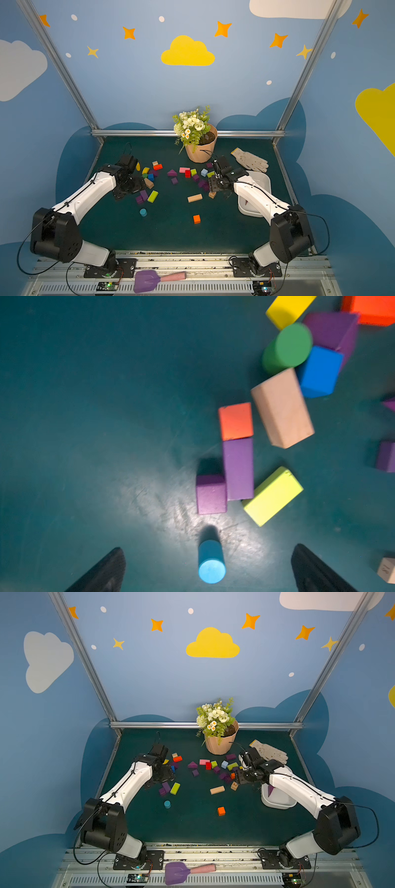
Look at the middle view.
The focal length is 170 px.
fingertip-to-purple cube located at column 211, row 494 distance:
6.9 cm
gap fingertips the blue cylinder located at column 210, row 561:
9.6 cm
